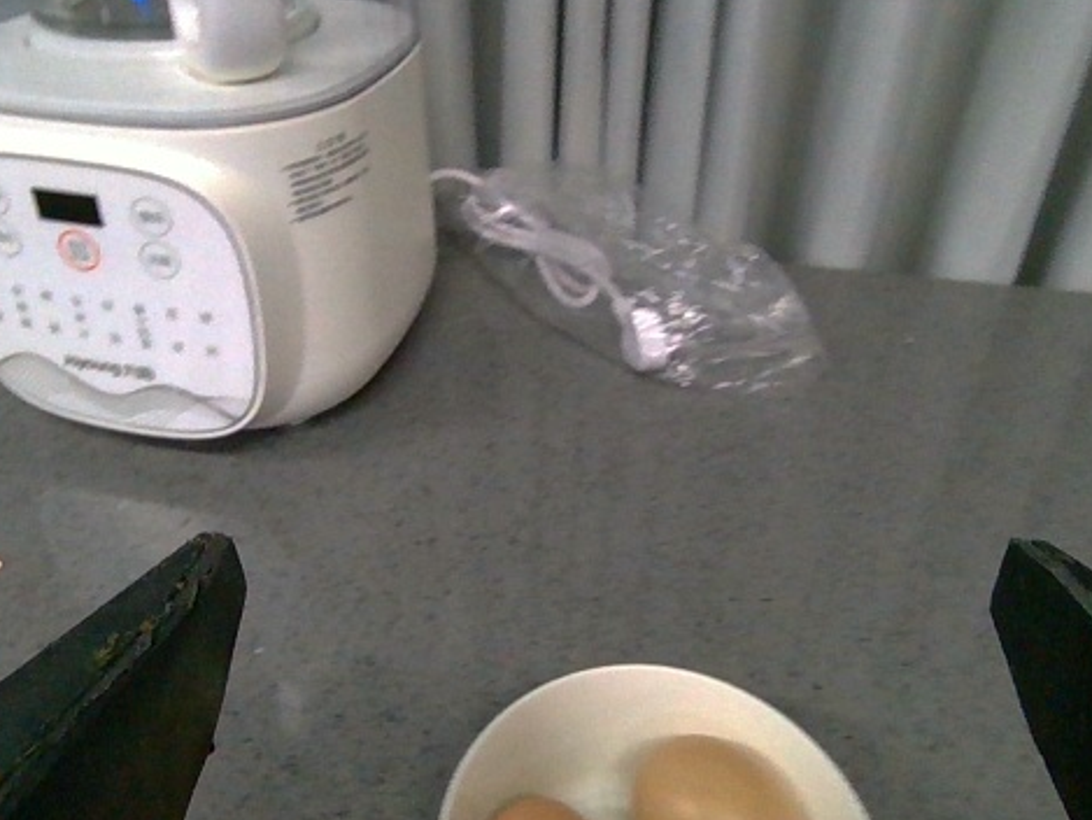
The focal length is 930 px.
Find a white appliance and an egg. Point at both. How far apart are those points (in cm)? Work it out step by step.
White appliance: pixel (247, 241), depth ≈ 36.6 cm
Egg: pixel (718, 816), depth ≈ 25.7 cm
Offset across the image ≈ 23.9 cm
Depth offset = 36.6 − 25.7 = 10.9 cm
Total distance = √(offset across the image² + depth offset²) = √(23.9² + 10.9²) = 26.3 cm
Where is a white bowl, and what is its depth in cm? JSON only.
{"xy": [566, 741], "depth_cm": 28.8}
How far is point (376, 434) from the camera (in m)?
0.465
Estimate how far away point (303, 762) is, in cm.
31.2
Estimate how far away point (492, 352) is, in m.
0.531
